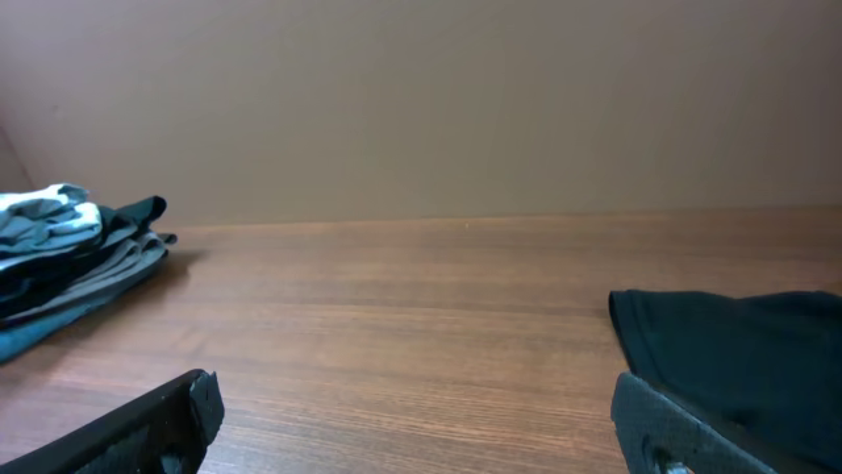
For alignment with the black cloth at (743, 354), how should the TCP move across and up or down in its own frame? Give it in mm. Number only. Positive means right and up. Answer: (242, -140)
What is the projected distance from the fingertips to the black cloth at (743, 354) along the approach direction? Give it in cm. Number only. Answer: 17.9
